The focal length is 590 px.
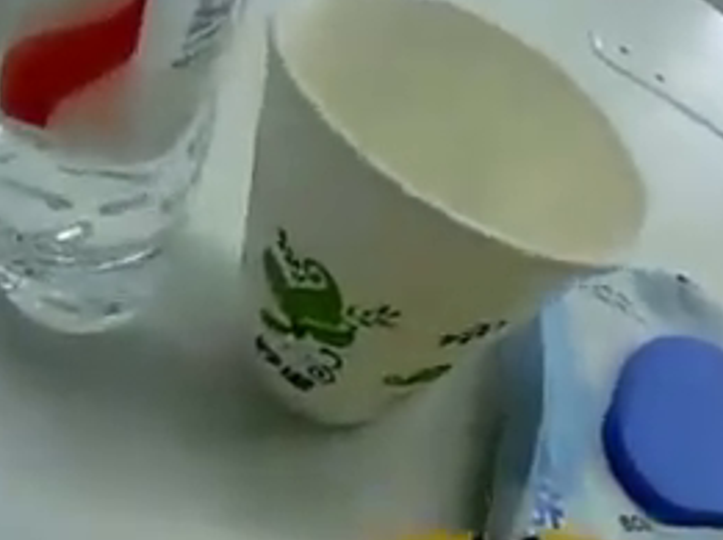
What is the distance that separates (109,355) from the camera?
0.13 metres

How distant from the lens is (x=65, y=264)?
104mm

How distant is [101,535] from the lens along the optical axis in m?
0.10

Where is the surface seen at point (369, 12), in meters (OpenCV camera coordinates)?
(0.000, -0.049, 0.105)

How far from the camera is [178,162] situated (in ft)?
0.32

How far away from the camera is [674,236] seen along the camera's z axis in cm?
25.4

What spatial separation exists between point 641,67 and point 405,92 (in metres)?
0.36

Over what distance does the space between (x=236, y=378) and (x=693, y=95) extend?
1.444 feet

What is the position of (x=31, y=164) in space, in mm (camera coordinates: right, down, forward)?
(-54, -16, 82)

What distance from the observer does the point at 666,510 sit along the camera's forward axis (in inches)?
5.57

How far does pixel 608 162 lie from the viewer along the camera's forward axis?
0.346ft

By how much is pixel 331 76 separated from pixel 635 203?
0.06m

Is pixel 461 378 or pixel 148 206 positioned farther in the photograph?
pixel 461 378

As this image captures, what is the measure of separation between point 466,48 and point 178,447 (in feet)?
0.34

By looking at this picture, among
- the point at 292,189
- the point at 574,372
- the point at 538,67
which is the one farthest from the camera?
the point at 574,372

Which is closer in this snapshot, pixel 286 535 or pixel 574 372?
pixel 286 535

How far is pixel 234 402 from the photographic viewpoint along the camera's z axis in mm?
132

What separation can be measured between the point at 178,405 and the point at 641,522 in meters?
0.13

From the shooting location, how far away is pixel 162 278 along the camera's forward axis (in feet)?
0.45

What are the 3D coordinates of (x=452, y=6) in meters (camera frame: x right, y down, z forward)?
(0.016, -0.054, 0.110)

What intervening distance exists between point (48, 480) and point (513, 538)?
0.341 feet

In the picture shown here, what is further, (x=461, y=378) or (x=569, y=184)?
(x=461, y=378)

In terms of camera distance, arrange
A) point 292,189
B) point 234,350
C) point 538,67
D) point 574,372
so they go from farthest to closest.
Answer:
point 574,372
point 234,350
point 538,67
point 292,189
